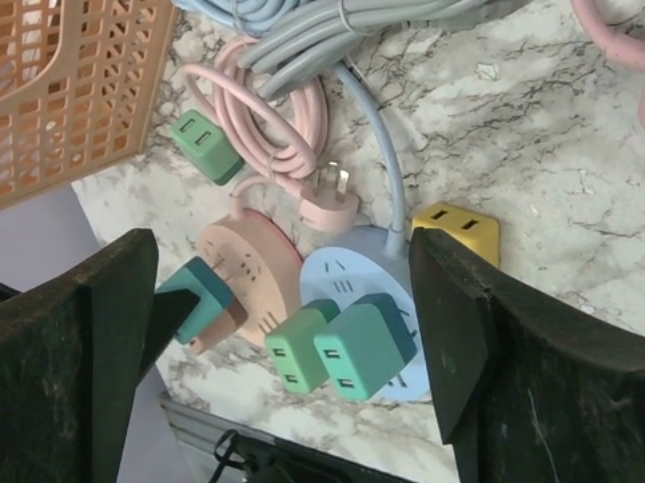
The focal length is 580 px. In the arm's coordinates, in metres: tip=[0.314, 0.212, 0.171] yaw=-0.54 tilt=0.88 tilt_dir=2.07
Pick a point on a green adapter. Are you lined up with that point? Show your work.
Green adapter: at (363, 344)
Going straight down, the gripper lands at: (557, 95)
Gap right in the picture: about -0.052 m
Gap up in the picture: about -0.139 m
Picture right, in the arm's axes = (cos(yaw), sin(yaw)) = (cos(-0.54), sin(-0.54)) = (0.858, -0.514)
Picture up, in the arm's axes = (-sin(yaw), cos(yaw)) = (0.514, 0.858)
Move = gap right * picture right + gap up * picture up = -0.052 * (0.858, -0.514) + (-0.139) * (0.514, 0.858) = (-0.116, -0.093) m
Target = tip + move = (0.314, 0.212) + (-0.116, -0.093) = (0.198, 0.119) m
Length of the move = sqrt((-0.116)^2 + (-0.093)^2) = 0.149 m
Lined up (within 0.02 m)? 0.149 >= 0.02, so no
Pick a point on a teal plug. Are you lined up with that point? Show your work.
Teal plug: at (199, 138)
Going straight down, the gripper lands at: (557, 95)
Gap right in the picture: about -0.223 m
Gap up in the picture: about -0.079 m
Picture right, in the arm's axes = (cos(yaw), sin(yaw)) = (cos(-0.54), sin(-0.54)) = (0.858, -0.514)
Picture up, in the arm's axes = (-sin(yaw), cos(yaw)) = (0.514, 0.858)
Move = gap right * picture right + gap up * picture up = -0.223 * (0.858, -0.514) + (-0.079) * (0.514, 0.858) = (-0.232, 0.047) m
Target = tip + move = (0.314, 0.212) + (-0.232, 0.047) = (0.082, 0.259) m
Length of the move = sqrt((-0.232)^2 + 0.047^2) = 0.237 m
Lined up (within 0.02 m)? 0.237 >= 0.02, so no
